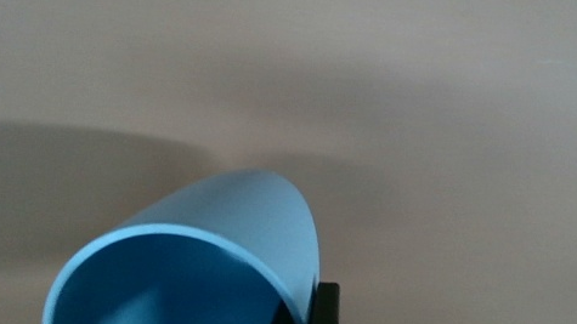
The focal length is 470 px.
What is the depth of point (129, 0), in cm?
23.1
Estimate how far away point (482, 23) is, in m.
0.310
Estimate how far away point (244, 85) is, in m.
0.264
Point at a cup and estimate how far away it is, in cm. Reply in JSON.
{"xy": [191, 303], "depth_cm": 18.7}
